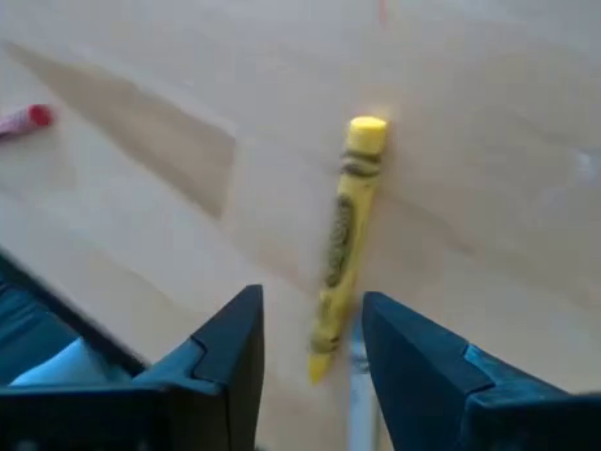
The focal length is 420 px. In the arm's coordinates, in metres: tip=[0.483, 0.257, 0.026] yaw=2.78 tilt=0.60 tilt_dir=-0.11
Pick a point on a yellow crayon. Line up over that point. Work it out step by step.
Yellow crayon: pixel (341, 243)
Where the gripper would land: (354, 275)
Offset right in the image ≈ -0.004 m
Offset up in the image ≈ 0.010 m
Image right, in the arm's axes = (cos(yaw), sin(yaw)) = (cos(2.78), sin(2.78)) = (-0.935, 0.354)
Image up, in the arm's axes = (-sin(yaw), cos(yaw)) = (-0.354, -0.935)
Move = offset right · image right + offset up · image up = -0.004 · (-0.935, 0.354) + 0.010 · (-0.354, -0.935) = (0.000, -0.011) m
Target = tip + move = (0.483, 0.257) + (0.000, -0.011) = (0.483, 0.246) m
Length of the move = √(0.000² + (-0.011)²) = 0.011 m
Lined up before the move (within 0.02 m)? 0.011 < 0.02, so yes
